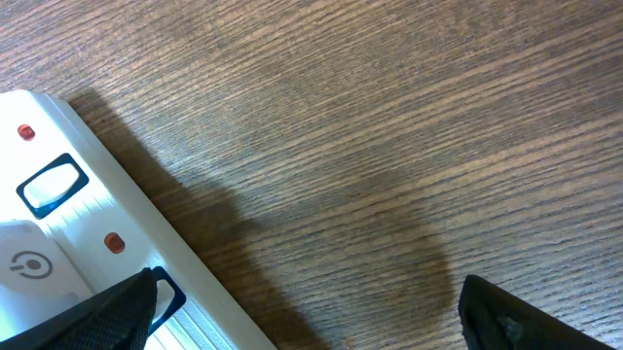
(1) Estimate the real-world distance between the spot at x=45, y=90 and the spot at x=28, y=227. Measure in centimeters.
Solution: It comes to 7.7cm.
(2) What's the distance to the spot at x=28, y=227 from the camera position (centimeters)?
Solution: It's about 9.4cm away.
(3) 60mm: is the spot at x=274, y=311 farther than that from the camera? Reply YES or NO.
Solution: YES
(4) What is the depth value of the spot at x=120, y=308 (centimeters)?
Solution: Roughly 7.7cm.
